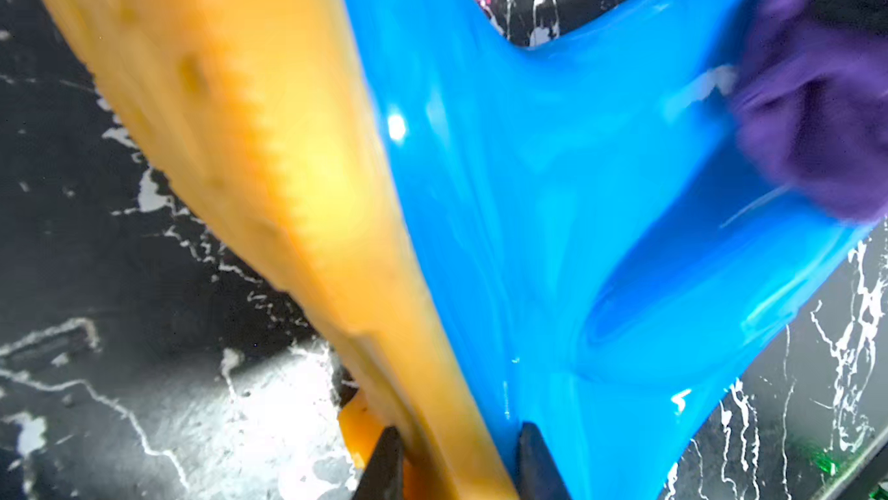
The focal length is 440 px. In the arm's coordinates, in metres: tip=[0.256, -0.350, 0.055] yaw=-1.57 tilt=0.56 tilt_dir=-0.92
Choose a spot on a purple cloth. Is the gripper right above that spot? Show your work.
Purple cloth: pixel (830, 86)
Where the gripper would land: (459, 450)
Gap right in the image: about 0.140 m
Gap up in the image: about 0.079 m
Image right, in the arm's axes = (cos(yaw), sin(yaw)) = (cos(-1.57), sin(-1.57)) = (0.001, -1.000)
Image up, in the arm's axes = (-sin(yaw), cos(yaw)) = (1.000, 0.001)
Move = gap right * image right + gap up * image up = 0.140 * (0.001, -1.000) + 0.079 * (1.000, 0.001) = (0.079, -0.140) m
Target = tip + move = (0.256, -0.350) + (0.079, -0.140) = (0.335, -0.490) m
Length of the move = sqrt(0.079^2 + (-0.140)^2) = 0.161 m
Lined up (within 0.02 m)? 0.161 >= 0.02, so no
